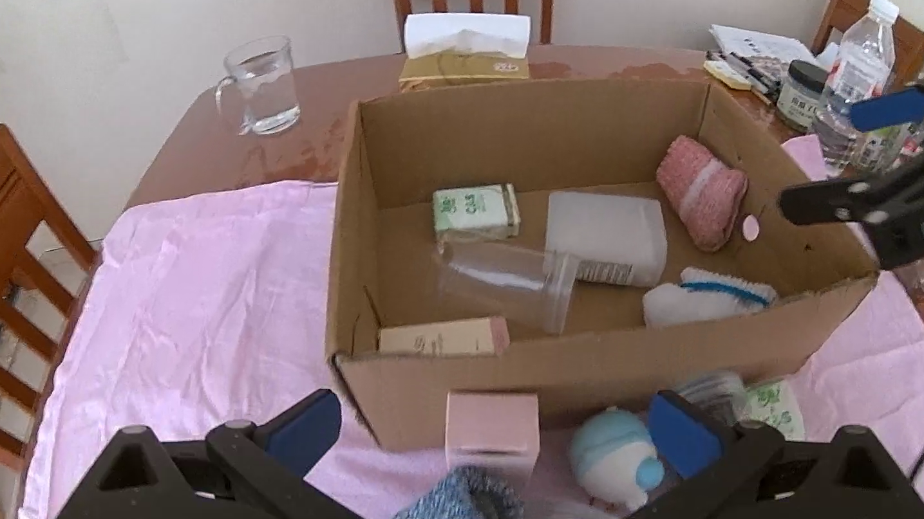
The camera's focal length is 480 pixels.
> I'd like to know the width of the pink box near (493, 422). (Unit: centimeters) A rough figure will do. Just the number.
4
> quick check: the tissue box near (466, 62) or the green box near (477, 213) closer to cam?
green box
> Measure how far the open cardboard box near (630, 370) and the white pack near (604, 235) are from each other. (Unit: centimeters) A rough figure will do. Just the number.
13
> Depth of the pink box near (493, 422) from the viewer (centimeters)? A rough figure will do. Just the number.
19
> What's the camera depth reading for the pale blue toy (centimeters)? A rough figure will do. Just the number.
22
